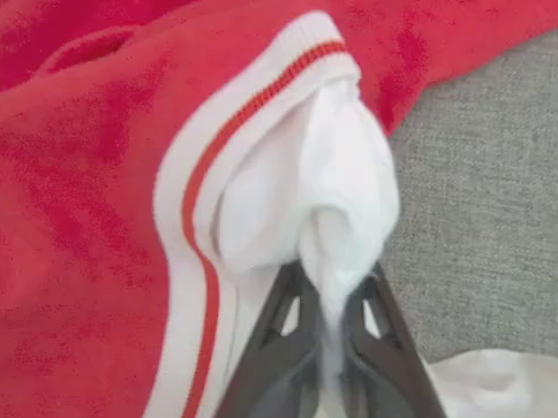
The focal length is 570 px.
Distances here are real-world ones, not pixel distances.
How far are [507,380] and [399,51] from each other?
0.083 meters

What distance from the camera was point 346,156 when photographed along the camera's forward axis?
9.2cm

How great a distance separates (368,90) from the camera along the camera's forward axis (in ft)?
0.463

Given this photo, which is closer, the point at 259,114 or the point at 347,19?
the point at 259,114

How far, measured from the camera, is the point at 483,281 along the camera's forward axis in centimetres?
13.9

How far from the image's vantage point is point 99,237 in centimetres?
13.5

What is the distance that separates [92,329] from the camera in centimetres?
14.0

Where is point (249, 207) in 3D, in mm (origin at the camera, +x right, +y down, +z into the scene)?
(-5, 0, 104)

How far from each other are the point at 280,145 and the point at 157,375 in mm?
68

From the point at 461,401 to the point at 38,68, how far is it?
128 millimetres

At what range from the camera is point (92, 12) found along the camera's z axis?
5.90 inches

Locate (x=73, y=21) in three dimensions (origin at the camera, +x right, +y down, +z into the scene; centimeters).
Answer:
(-5.3, -4.9, 15.0)

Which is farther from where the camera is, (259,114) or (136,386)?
(136,386)

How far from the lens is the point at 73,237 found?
0.134 meters

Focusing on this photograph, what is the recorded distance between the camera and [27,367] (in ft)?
0.469

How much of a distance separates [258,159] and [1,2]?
10.3cm

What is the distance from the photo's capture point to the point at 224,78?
105 mm

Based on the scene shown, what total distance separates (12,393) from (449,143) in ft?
0.418

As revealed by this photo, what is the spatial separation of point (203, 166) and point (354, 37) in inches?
2.25

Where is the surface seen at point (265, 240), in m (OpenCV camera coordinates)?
(-0.002, 0.005, 0.101)
